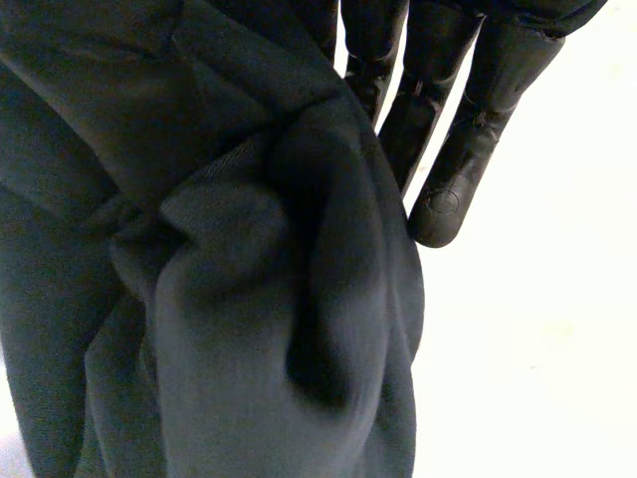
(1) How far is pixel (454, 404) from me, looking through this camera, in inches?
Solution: ~19.8in.
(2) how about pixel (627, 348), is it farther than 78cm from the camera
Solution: No.
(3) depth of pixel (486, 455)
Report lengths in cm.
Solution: ~46.1cm.
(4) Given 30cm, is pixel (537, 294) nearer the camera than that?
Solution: No.
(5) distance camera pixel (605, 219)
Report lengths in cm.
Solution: ~44.4cm.
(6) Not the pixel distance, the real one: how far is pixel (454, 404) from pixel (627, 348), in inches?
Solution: ~8.0in.
